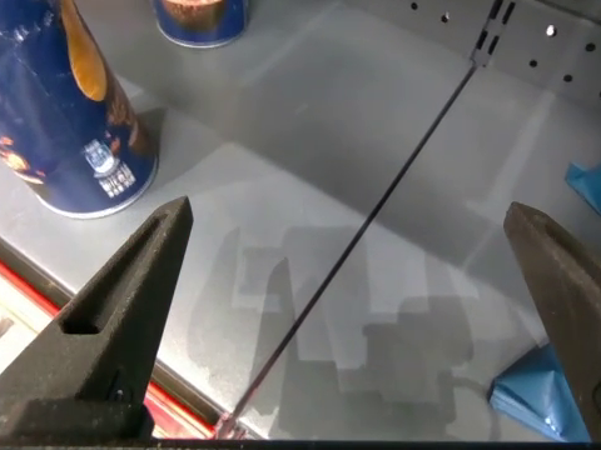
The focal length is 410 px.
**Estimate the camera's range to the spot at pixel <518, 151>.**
278 mm

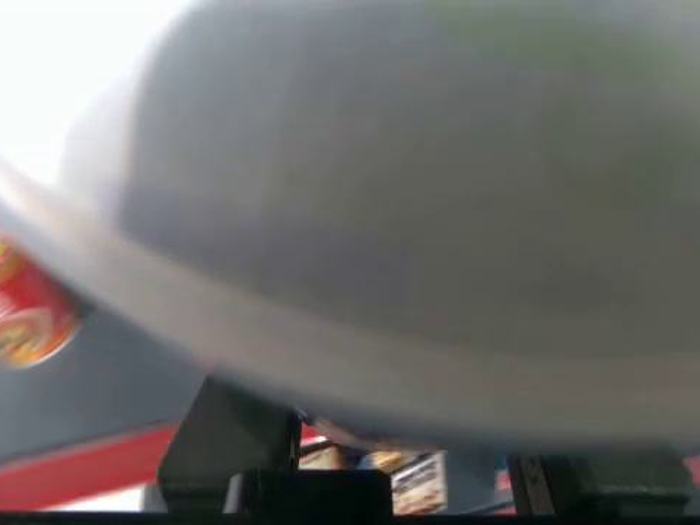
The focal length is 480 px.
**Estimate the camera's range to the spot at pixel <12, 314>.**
360 mm

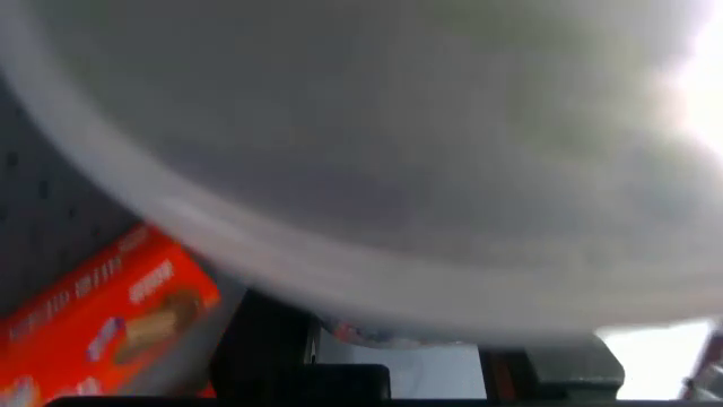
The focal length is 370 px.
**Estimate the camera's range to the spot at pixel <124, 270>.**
266 mm

